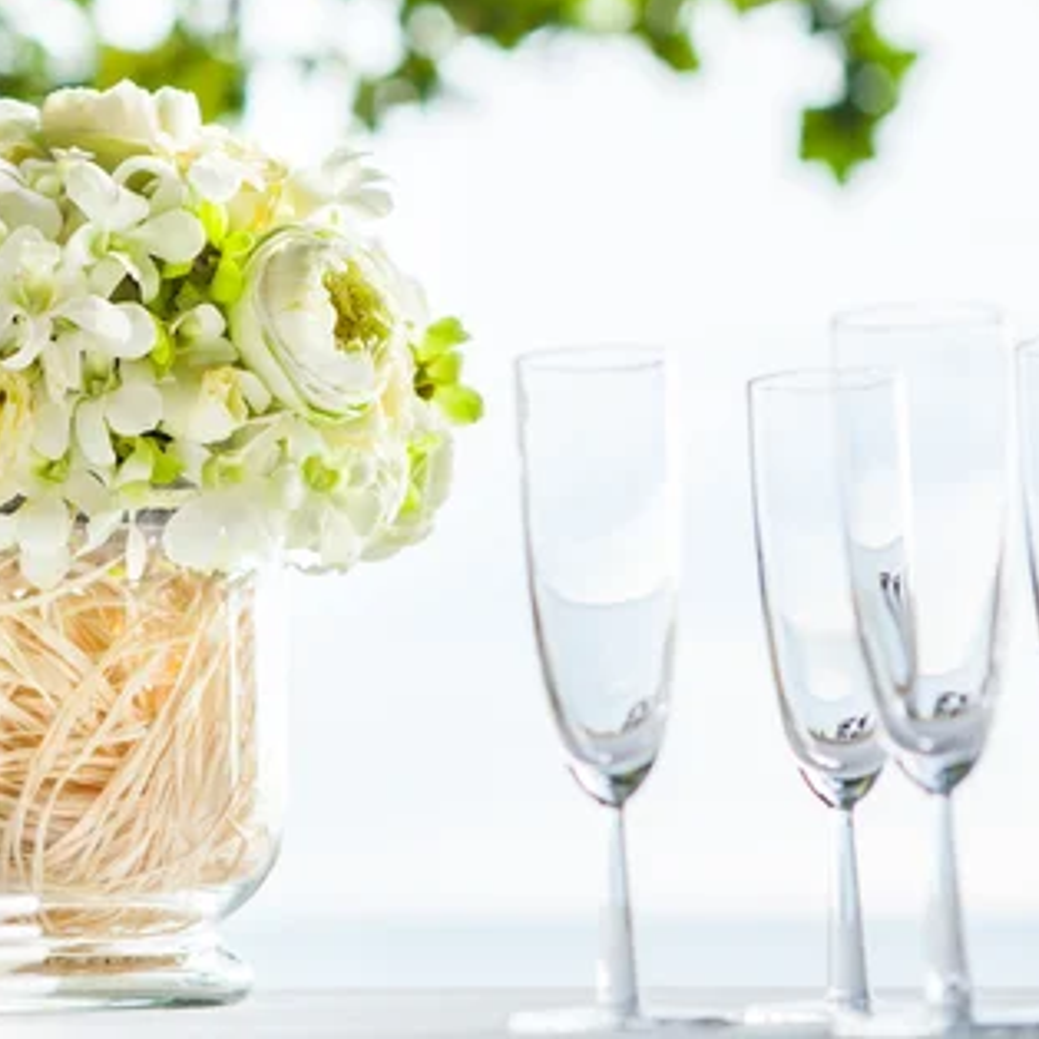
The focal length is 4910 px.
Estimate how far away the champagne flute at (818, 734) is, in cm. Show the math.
Edge pixels: (814, 369), (814, 1021)
Actual size ≈ 21.6 cm
Size in the image = 1021 - 369 = 652 px
Depth = focal length · actual size / size in the image = 4910 · 21.6 / 652 = 162.7 cm
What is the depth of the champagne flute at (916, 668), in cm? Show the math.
Edge pixels: (916, 303), (966, 1028)
Actual size ≈ 23.6 cm
Size in the image = √((966 - 916)² + (1028 - 303)²) = 727 px
Depth = focal length · actual size / size in the image = 4910 · 23.6 / 727 = 159.4 cm
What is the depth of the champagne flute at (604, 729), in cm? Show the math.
Edge pixels: (599, 346), (599, 1031)
Actual size ≈ 22.7 cm
Size in the image = 1031 - 346 = 685 px
Depth = focal length · actual size / size in the image = 4910 · 22.7 / 685 = 162.7 cm
